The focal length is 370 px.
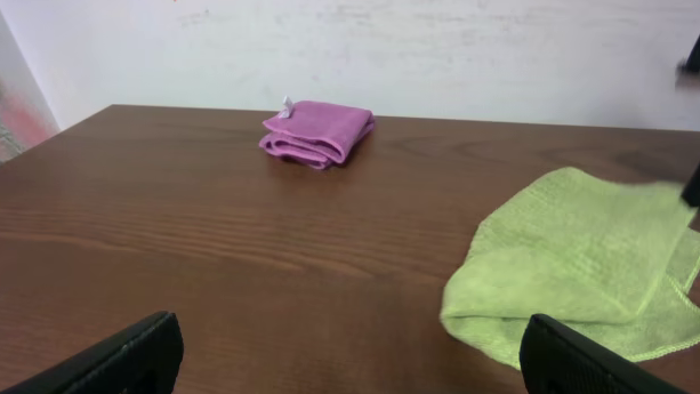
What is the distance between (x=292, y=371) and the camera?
251 millimetres

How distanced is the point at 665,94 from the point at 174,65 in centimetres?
79.7

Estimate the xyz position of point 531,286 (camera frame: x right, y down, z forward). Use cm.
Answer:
(14.1, 6.9, 28.7)

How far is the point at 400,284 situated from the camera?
0.313 meters

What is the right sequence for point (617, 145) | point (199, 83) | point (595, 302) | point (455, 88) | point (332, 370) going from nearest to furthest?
1. point (332, 370)
2. point (595, 302)
3. point (617, 145)
4. point (455, 88)
5. point (199, 83)

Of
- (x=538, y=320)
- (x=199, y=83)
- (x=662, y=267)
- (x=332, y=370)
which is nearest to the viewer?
(x=538, y=320)

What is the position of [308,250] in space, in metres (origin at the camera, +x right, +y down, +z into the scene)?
(-0.039, 0.051, 0.350)

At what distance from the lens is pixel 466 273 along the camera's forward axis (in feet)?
0.961

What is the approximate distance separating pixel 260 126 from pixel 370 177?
0.761ft

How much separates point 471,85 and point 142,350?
60.1 centimetres

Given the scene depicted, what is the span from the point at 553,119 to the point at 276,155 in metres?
0.440

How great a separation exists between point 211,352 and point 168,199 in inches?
8.82

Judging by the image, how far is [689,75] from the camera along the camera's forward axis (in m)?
0.316

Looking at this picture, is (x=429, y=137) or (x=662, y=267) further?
(x=429, y=137)

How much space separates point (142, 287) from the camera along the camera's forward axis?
31.6cm

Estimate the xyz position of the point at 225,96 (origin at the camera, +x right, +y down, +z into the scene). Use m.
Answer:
(-0.228, -0.184, 0.679)

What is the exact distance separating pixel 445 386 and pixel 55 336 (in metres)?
0.289

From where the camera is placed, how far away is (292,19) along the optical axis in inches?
23.05

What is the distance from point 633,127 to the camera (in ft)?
1.894

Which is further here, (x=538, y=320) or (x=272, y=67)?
(x=272, y=67)

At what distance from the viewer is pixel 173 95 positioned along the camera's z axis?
0.698m

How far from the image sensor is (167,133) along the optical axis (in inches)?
22.68

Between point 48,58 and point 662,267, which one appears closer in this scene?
point 662,267
